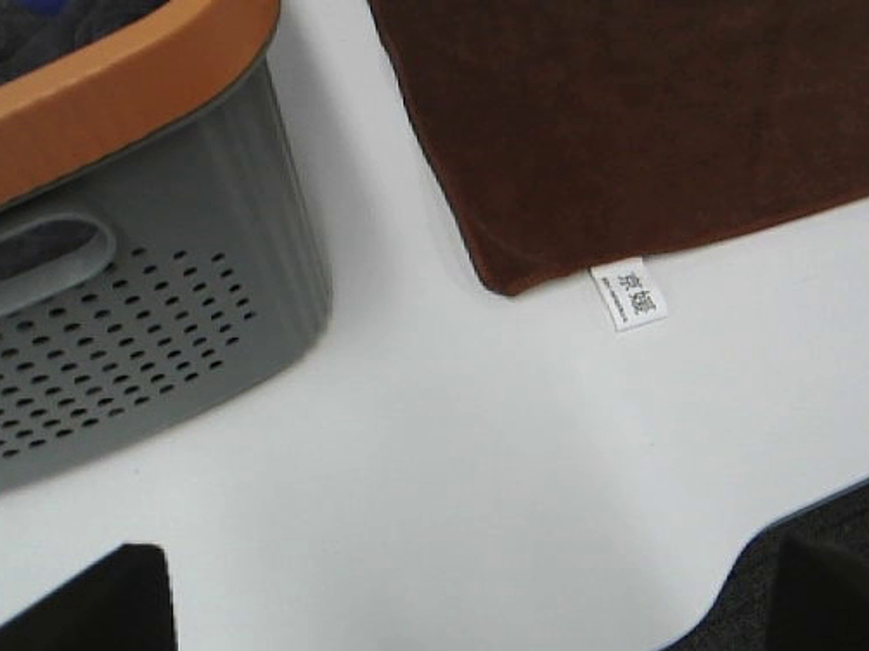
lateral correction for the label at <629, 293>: 7.7 cm right
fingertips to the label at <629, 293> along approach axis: 28.1 cm
